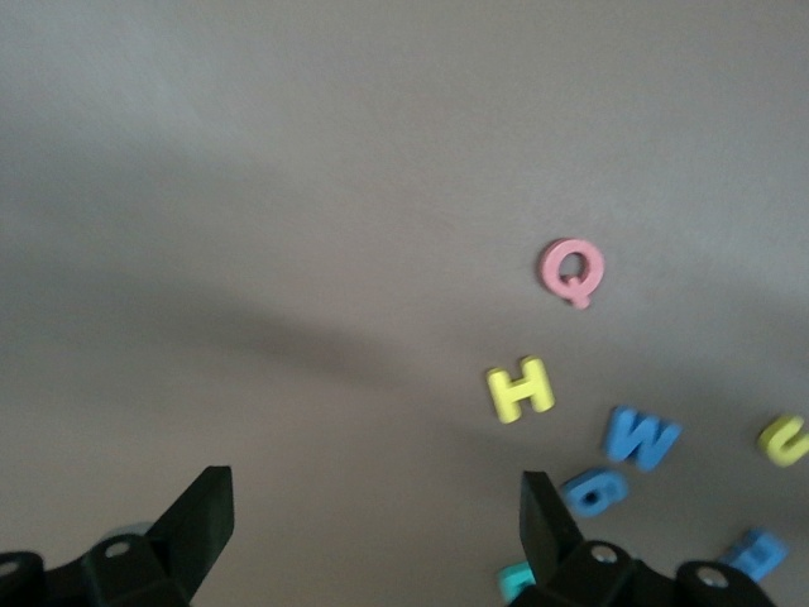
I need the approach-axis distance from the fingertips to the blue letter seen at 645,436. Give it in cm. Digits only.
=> 12.4
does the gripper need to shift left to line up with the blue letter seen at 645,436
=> Nope
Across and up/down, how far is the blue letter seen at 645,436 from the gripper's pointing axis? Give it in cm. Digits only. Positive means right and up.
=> (15.1, -2.5)
